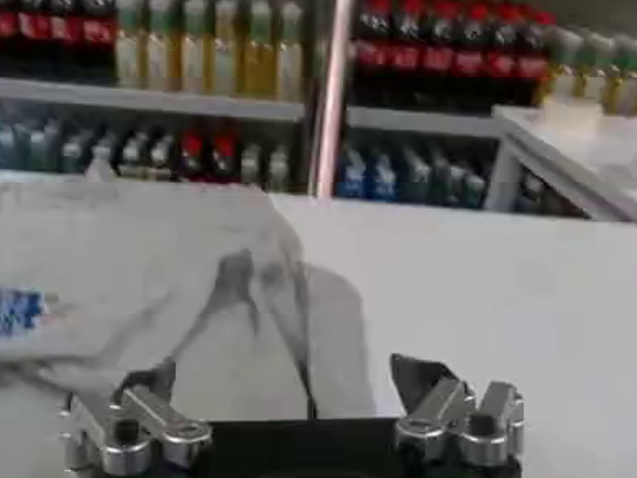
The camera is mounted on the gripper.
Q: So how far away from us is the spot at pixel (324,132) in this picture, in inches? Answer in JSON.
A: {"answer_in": 45.5}
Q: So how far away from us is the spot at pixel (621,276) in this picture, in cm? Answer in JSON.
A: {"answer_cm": 47.6}
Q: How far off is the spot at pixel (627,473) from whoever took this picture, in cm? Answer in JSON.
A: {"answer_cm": 27.3}
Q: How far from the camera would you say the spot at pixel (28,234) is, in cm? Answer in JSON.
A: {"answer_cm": 41.4}
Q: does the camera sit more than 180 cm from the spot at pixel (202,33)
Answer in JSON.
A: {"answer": false}
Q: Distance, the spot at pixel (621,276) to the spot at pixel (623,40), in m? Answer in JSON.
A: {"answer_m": 1.015}
